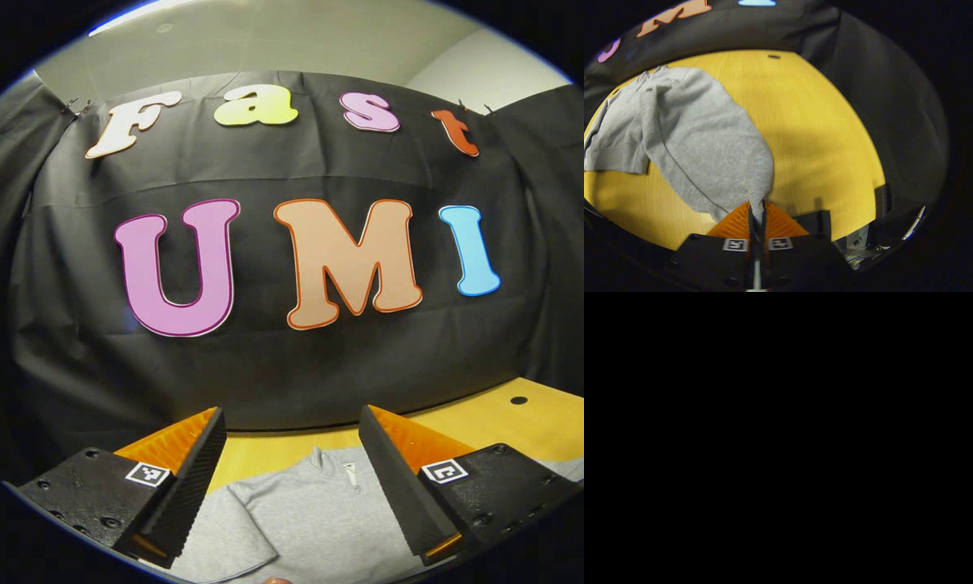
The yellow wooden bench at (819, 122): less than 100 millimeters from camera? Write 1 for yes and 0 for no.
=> 0
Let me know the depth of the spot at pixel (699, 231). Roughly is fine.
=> Estimated at 112 millimeters.
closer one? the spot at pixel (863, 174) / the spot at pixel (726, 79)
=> The spot at pixel (863, 174) is nearer.
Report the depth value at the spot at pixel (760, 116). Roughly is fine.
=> Roughly 218 millimeters.
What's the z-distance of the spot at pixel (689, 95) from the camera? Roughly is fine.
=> The camera is 191 millimeters from the spot at pixel (689, 95).
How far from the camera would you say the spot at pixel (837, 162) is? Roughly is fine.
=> About 210 millimeters from the camera.
